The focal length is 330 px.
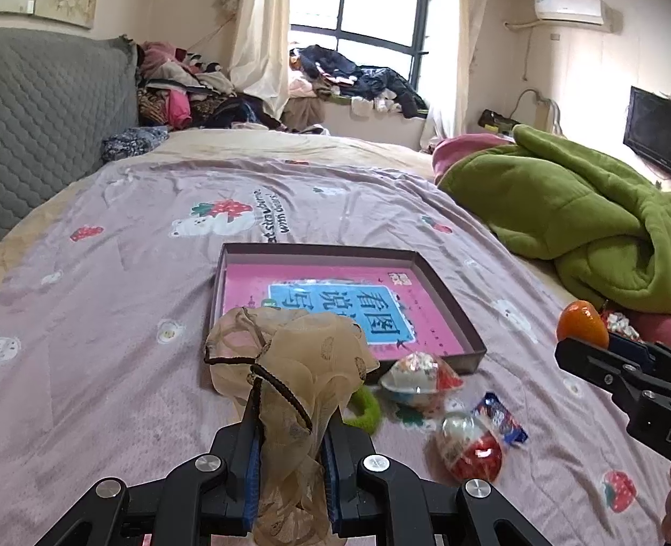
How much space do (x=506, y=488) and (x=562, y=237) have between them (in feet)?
2.00

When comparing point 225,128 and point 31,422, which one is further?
point 225,128

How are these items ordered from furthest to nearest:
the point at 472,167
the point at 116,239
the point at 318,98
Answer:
1. the point at 318,98
2. the point at 472,167
3. the point at 116,239

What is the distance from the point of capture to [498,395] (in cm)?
31.7

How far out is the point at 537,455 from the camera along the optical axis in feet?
0.82

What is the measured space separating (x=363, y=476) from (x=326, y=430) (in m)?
0.02

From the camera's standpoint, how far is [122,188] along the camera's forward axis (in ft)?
2.12

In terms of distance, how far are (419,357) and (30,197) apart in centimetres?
94.2

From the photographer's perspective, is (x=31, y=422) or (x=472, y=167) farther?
(x=472, y=167)

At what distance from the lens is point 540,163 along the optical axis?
68.8 centimetres

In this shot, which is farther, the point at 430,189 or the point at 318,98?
the point at 318,98

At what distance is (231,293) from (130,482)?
0.858ft

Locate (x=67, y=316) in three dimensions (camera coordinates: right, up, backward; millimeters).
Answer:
(-316, -41, -296)

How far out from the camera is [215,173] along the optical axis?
0.78 meters

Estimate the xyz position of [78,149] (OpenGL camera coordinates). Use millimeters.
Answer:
(-834, 454, -805)

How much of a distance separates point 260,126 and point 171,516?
2048 mm

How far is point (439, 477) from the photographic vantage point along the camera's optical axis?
0.22m

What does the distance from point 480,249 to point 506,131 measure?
2.79 metres

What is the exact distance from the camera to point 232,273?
0.43m

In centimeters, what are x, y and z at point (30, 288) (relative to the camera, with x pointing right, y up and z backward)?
(-41.9, -0.6, -31.3)

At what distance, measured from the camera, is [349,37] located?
278.6 centimetres

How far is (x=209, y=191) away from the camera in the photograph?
2.186 ft

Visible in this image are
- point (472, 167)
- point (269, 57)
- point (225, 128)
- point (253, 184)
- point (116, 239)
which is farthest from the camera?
point (269, 57)
